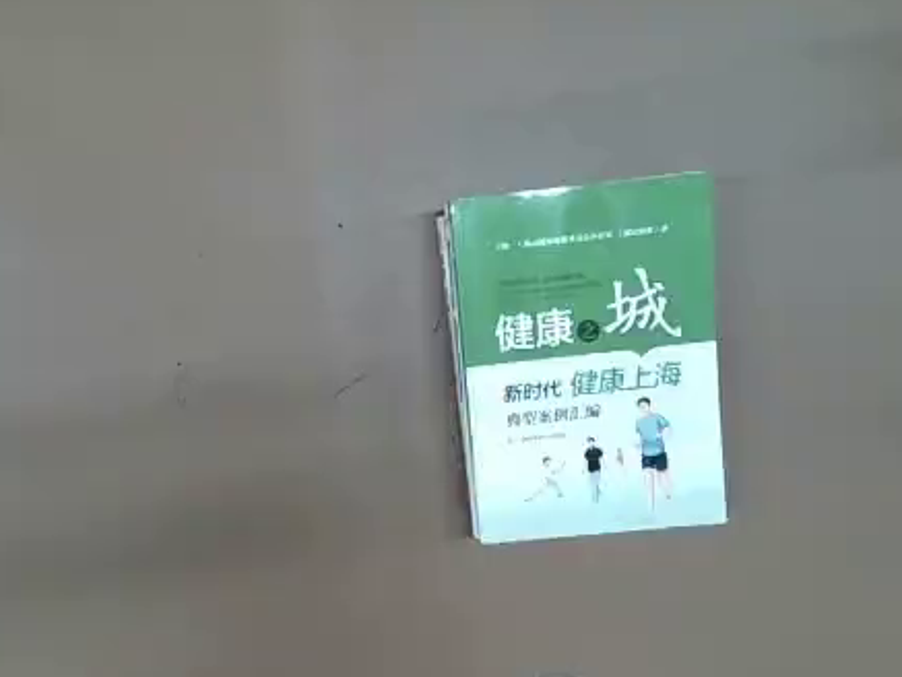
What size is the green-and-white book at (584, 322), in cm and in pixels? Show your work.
Actual span ~ 23.7 cm
Endpoints: (573, 185), (603, 531)
Span in pixels = sqrt((603 - 573)**2 + (531 - 185)**2) = 347 px
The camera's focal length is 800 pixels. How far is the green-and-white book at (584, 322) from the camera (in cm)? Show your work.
Depth = focal length * actual span / span in pixels = 800 * 23.7 / 347 = 54.6 cm
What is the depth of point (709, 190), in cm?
52.3
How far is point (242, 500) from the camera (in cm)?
60.4
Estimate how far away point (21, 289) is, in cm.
58.6
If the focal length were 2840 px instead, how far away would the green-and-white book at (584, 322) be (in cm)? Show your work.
Depth = focal length * actual span / span in pixels = 2840 * 23.7 / 347 = 194.0 cm
